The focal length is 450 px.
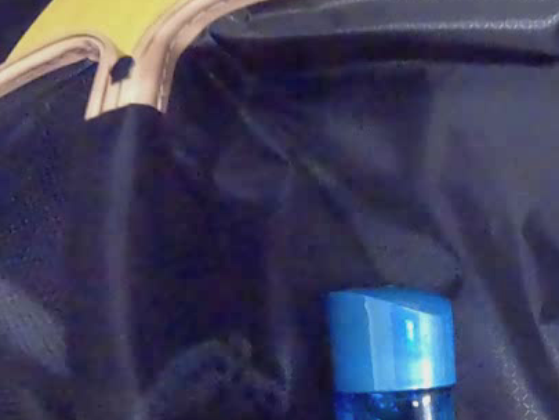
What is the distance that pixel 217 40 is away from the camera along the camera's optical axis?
187 mm

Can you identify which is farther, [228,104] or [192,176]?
[228,104]

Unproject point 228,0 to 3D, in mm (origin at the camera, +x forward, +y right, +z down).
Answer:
(176, -29, -105)

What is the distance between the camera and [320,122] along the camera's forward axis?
0.206 meters

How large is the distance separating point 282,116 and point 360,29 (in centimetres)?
5.8

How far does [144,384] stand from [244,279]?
0.232 ft

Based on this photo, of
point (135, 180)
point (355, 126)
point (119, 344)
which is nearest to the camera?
point (119, 344)

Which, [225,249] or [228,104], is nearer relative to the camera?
[225,249]

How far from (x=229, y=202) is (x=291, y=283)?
4.7 cm

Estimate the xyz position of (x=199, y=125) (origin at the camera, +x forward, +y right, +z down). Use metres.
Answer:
(0.183, -0.035, -0.041)

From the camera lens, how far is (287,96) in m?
0.213

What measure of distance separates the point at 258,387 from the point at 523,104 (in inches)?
7.25

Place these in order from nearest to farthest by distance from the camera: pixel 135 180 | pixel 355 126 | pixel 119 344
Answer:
1. pixel 119 344
2. pixel 135 180
3. pixel 355 126

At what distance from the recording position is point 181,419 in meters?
0.121

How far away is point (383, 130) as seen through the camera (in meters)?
0.196

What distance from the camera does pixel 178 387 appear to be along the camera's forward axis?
0.414 feet

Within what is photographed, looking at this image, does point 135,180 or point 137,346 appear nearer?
point 137,346

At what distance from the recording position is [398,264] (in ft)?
0.576

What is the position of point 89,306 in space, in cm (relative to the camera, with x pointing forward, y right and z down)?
(12.7, -6.0, 2.9)

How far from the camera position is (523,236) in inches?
6.48

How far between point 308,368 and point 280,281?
0.042 m

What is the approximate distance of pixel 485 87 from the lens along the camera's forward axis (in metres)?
0.192

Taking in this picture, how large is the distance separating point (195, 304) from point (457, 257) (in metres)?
0.104
